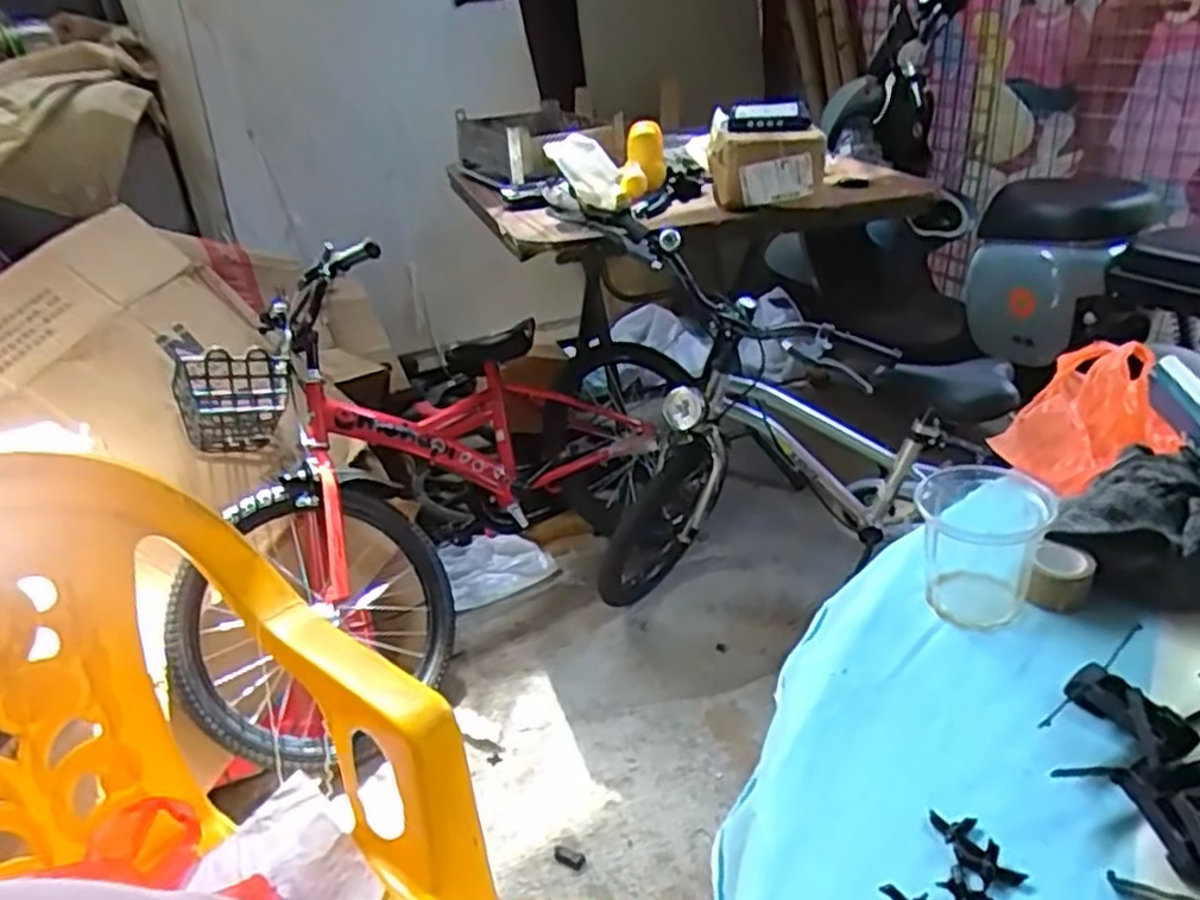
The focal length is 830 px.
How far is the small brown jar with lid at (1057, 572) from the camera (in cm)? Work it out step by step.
Opposite edges: (1070, 546), (1052, 612)
True span ≈ 3.9 cm
Span in the image = √((1070 - 1052)² + (612 - 546)²) = 68 px
Distance from the camera = focal length · true span / span in the image = 830 · 3.9 / 68 = 47.6 cm
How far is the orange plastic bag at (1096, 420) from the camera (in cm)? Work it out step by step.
Opposite edges: (987, 440), (1151, 369)
True span ≈ 13.0 cm
Span in the image = √((1151 - 987)² + (440 - 369)²) = 179 px
Distance from the camera = focal length · true span / span in the image = 830 · 13.0 / 179 = 60.3 cm
